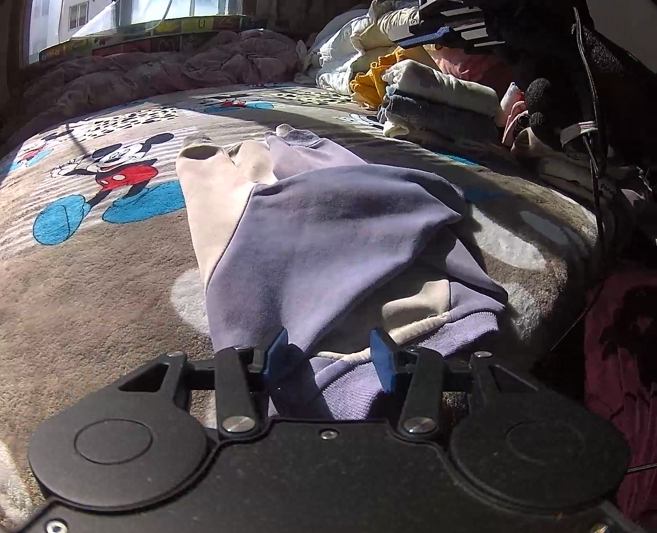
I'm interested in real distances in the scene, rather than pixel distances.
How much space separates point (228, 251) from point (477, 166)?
0.448 metres

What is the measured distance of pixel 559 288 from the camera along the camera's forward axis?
245 millimetres

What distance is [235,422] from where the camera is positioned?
0.061m

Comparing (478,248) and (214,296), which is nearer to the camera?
(214,296)

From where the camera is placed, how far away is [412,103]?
0.499 metres

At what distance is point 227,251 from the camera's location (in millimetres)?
196

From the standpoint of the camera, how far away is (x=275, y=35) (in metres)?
1.285

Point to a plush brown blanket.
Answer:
[103, 287]

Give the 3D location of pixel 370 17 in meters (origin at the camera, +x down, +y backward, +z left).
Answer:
(-0.901, -0.842, -0.149)

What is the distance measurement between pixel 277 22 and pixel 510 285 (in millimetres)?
1932

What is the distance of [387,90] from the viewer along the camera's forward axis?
22.70 inches

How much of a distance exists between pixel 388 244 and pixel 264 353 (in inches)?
5.38

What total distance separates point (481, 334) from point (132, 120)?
2.914 feet

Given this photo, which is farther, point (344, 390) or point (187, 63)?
point (187, 63)

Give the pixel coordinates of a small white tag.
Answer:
[608, 187]

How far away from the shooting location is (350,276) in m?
0.194

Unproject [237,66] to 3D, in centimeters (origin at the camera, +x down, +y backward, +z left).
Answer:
(-95.8, -121.0, 45.0)

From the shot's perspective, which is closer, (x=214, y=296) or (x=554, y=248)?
(x=214, y=296)

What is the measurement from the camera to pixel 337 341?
0.164 meters
